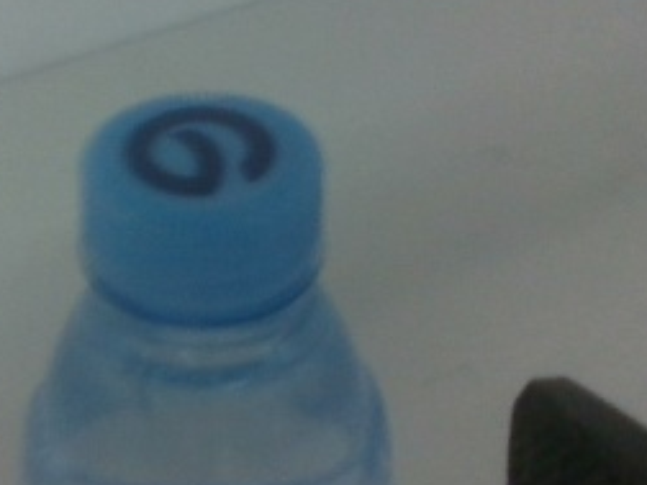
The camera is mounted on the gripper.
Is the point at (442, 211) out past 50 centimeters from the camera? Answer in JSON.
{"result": false}

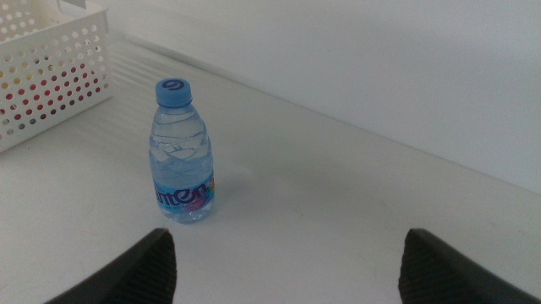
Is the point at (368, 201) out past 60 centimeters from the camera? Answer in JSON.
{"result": false}

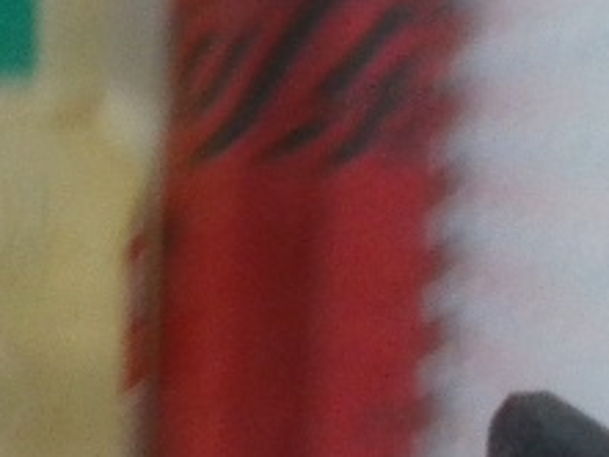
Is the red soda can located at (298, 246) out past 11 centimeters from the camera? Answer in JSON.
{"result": true}

